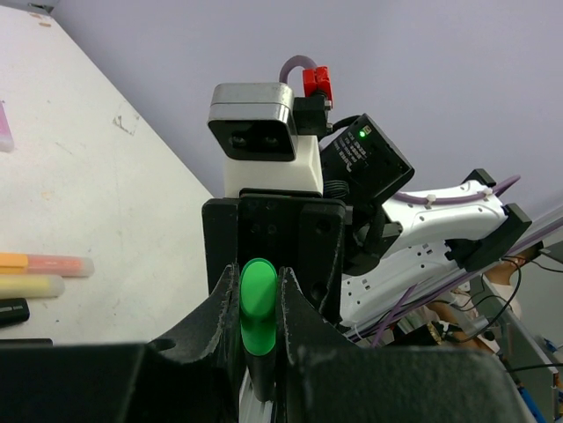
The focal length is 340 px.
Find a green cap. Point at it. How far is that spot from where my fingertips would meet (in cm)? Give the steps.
Where the fingertips would meet: pixel (267, 271), depth ≈ 14.8 cm
Green cap: pixel (259, 277), depth ≈ 12.9 cm
Forward = object depth - fingertip depth = 12.9 - 14.8 = -1.9 cm
Right of the fingertips ≈ -0.2 cm
Down from the fingertips ≈ -0.1 cm
Straight-line distance = √(forward² + right² + down²) = √((-1.9)² + (-0.2)² + (-0.1)²) = 1.9 cm
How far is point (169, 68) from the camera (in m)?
0.737
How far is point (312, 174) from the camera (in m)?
0.193
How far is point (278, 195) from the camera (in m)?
0.199
